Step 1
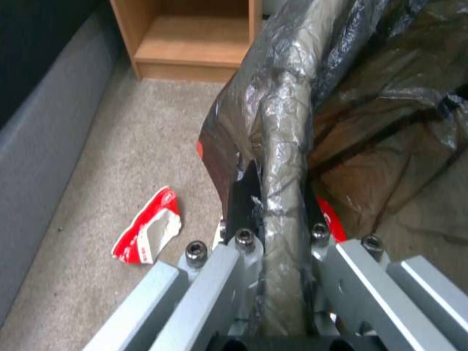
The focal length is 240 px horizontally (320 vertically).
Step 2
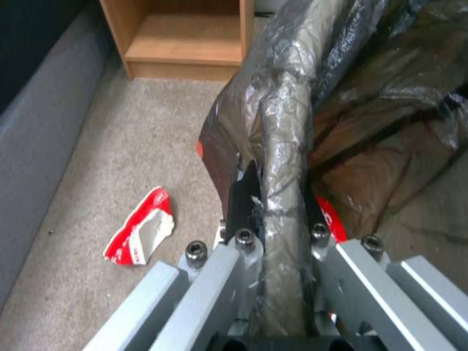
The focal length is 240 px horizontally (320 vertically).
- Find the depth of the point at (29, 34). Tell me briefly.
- Maybe 52.5 cm.
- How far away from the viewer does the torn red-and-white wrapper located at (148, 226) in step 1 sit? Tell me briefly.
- Approximately 48.6 cm.
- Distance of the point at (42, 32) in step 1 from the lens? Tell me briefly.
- 53.1 cm.
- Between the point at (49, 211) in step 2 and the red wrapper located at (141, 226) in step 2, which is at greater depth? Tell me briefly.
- The point at (49, 211) in step 2 is further.
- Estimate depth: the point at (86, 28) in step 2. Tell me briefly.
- Estimated at 70.5 cm.
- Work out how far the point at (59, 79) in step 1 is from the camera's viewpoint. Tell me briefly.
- About 57.9 cm.
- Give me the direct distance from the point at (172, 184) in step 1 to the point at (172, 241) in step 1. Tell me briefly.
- ~12.2 cm
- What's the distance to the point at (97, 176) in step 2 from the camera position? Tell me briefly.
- It's roughly 63.4 cm from the lens.
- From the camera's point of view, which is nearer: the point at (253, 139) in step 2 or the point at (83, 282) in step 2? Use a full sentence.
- The point at (253, 139) in step 2 is closer to the camera.
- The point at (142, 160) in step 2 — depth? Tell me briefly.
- Estimated at 65.2 cm.
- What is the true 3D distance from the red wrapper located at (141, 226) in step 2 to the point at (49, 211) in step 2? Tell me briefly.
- About 29.9 cm.
